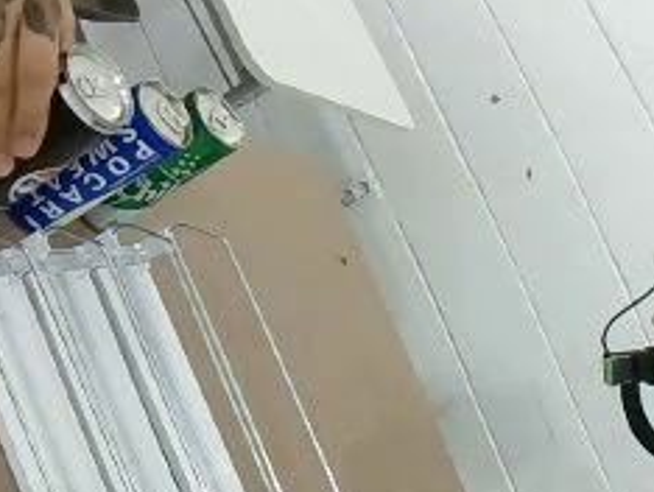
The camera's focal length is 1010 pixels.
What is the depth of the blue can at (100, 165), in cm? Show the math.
True size ≈ 13.0 cm
Endpoints: (26, 227), (179, 101)
Size in pixels = √((179 − 26)² + (227 − 101)²) = 198 px
Distance = focal length × true size ÷ size in pixels = 1010 × 13.0 ÷ 198 = 66.3 cm
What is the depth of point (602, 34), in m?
1.92
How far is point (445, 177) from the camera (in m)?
2.13
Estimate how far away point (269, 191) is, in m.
1.03
